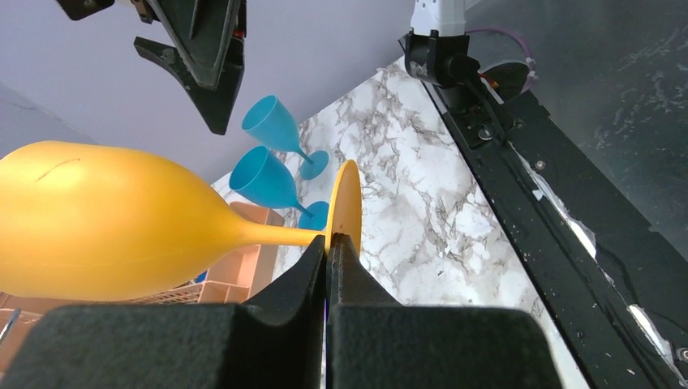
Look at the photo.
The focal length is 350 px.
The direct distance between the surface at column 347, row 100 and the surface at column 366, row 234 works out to 38 centimetres.
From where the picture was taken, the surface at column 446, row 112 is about 60 centimetres away.
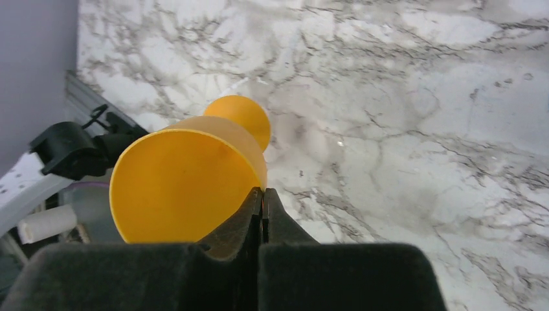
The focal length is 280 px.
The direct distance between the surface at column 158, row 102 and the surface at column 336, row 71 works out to 32 centimetres.
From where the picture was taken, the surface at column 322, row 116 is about 32 centimetres away.
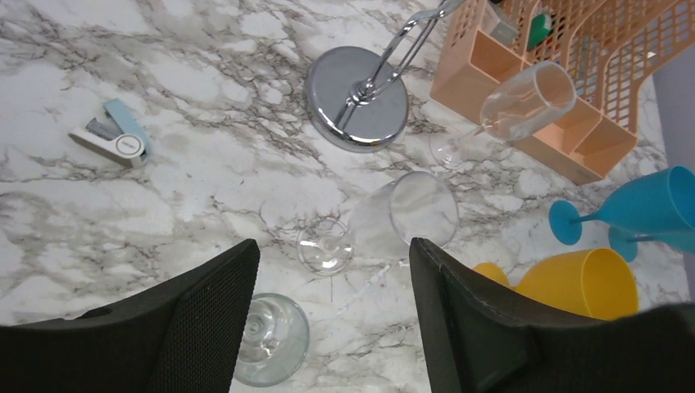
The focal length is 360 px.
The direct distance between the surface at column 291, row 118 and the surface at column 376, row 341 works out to 29 centimetres.
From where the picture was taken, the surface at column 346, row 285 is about 42 centimetres away.
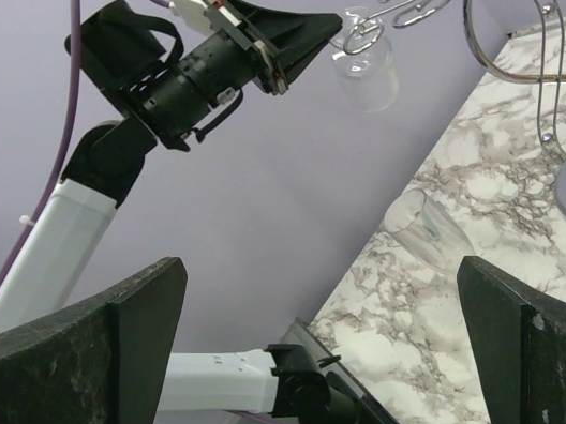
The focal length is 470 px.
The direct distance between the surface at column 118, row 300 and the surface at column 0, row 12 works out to 73 centimetres.
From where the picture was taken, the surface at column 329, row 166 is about 86 centimetres away.
